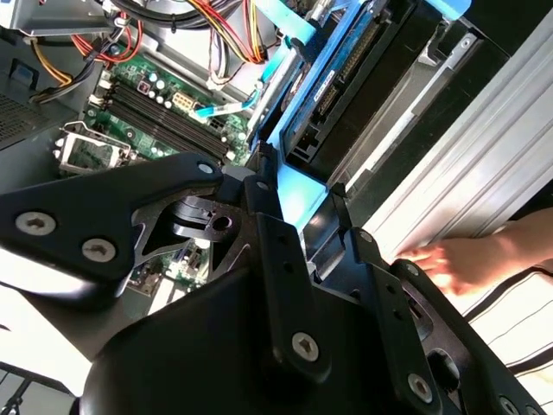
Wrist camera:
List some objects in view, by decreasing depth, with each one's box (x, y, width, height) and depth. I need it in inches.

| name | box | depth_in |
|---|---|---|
| green motherboard | [128, 252, 77, 45] | 17.5 |
| green motherboard | [72, 55, 178, 112] | 13.4 |
| blue flat cable | [195, 42, 94, 76] | 12.1 |
| multicolored wire bundle | [30, 0, 237, 103] | 10.5 |

